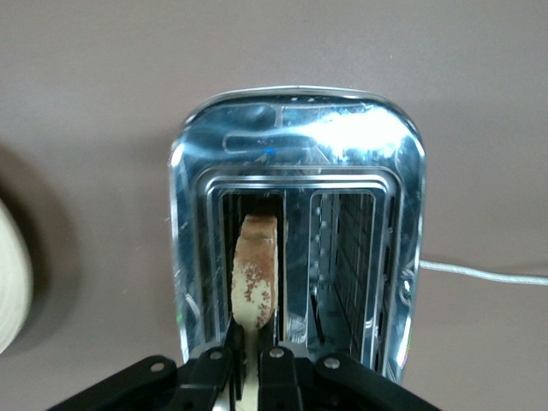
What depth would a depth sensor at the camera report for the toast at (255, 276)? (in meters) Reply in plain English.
0.14 metres.
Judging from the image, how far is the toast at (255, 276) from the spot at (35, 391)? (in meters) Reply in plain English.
0.49 metres
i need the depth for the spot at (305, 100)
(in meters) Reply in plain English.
Close to 0.18 metres.
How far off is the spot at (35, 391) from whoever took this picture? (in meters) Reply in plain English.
Maybe 0.44 metres.
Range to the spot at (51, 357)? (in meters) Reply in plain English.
Close to 0.43 metres.
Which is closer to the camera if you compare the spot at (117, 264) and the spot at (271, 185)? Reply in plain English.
The spot at (271, 185) is closer to the camera.
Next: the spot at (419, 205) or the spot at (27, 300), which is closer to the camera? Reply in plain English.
The spot at (419, 205), by the look of it.
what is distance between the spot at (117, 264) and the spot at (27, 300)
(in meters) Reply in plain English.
Looks like 0.10 metres.
